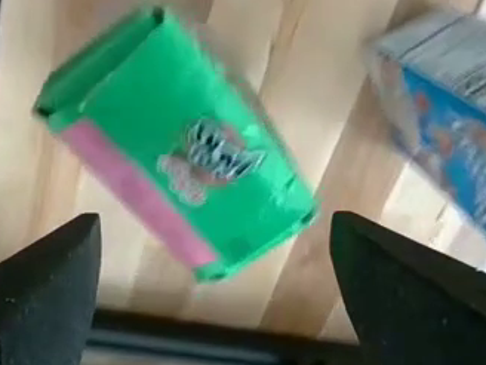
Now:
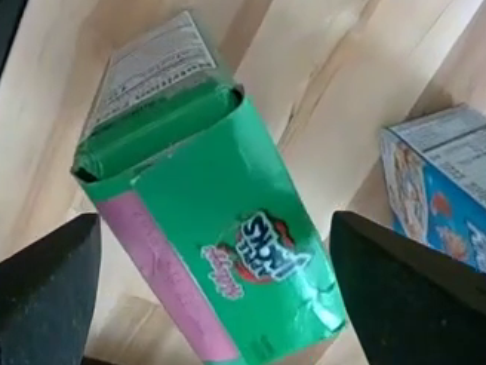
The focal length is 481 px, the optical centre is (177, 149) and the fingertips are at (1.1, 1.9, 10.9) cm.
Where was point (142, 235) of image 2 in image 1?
[104, 156]
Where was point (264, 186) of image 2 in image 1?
[201, 91]
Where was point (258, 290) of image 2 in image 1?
[219, 191]
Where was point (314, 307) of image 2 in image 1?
[277, 201]
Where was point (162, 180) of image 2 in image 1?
[107, 102]
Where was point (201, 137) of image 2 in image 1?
[132, 60]
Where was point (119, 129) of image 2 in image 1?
[67, 68]
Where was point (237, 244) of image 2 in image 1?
[190, 150]
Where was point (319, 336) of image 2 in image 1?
[288, 227]
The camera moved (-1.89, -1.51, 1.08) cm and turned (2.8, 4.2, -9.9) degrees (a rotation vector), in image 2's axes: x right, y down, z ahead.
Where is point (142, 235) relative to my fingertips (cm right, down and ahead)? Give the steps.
In image 1: (104, 156)
Lens distortion: small
Corrected for the turn = (104, 156) rotated by (-2.8, -4.2, 9.9) degrees = (65, 164)
Disparity in x = 65 − 142 = -77 px
Pixels from centre = 65 − 177 = -112 px
Depth = (focal length × move right − pixels from centre × move ahead) ÷ disparity = (481 × (-1.89) − (-112) × 1.08) ÷ (-77) = (-909.09 − (-120.96)) ÷ (-77) = -788.13 ÷ (-77) = 10.2 cm
Right of the camera = (x − centre x) × depth ÷ focal length = (142 − 177) × 10.2 ÷ 481 = -0.7 cm
Down from the camera = (y − centre y) × depth ÷ focal length = (235 − 149) × 10.2 ÷ 481 = 1.8 cm
From the fingertips = (right, down, depth) − fingertips = (-0.7, 1.8, 10.2) − (1.1, 1.9, 10.9) = (-1.8, -0.1, -0.7) cm
Between the fingers? yes
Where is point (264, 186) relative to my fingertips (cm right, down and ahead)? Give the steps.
In image 1: (201, 91)
Lens distortion: small
Corrected for the turn = (201, 91) rotated by (-2.8, -4.2, 9.9) degrees = (173, 117)
Disparity in x = 173 − 264 = -91 px
Pixels from centre = 173 − 177 = -4 px
Depth = (focal length × move right − pixels from centre × move ahead) ÷ disparity = (481 × (-1.89) − (-4) × 1.08) ÷ (-91) = (-909.09 − (-4.32)) ÷ (-91) = -904.77 ÷ (-91) = 9.9 cm
Right of the camera = (x − centre x) × depth ÷ focal length = (264 − 177) × 9.9 ÷ 481 = 1.8 cm
Down from the camera = (y − centre y) × depth ÷ focal length = (186 − 149) × 9.9 ÷ 481 = 0.8 cm
From the fingertips = (right, down, depth) − fingertips = (1.8, 0.8, 9.9) − (1.1, 1.9, 10.9) = (0.7, -1.1, -1.0) cm
Between the fingers? maybe
